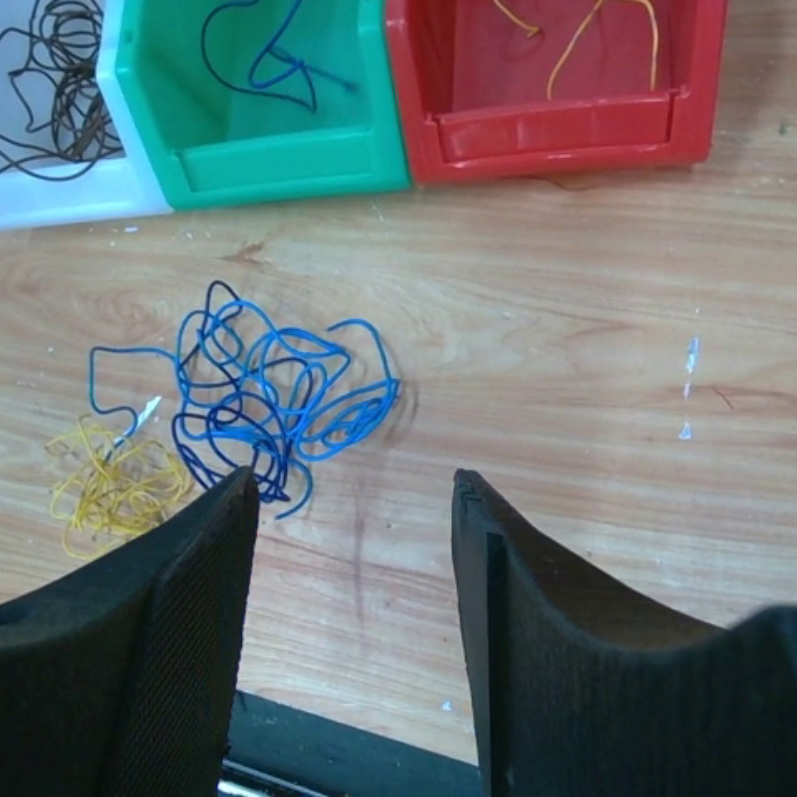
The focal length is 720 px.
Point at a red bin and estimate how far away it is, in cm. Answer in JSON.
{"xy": [487, 128], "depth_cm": 28.9}
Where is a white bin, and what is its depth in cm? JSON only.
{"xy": [12, 200], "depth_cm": 36.5}
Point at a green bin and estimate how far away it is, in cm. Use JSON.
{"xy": [243, 148], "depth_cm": 31.9}
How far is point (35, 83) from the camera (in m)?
0.402
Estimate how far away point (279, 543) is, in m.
0.328
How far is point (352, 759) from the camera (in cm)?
30.1
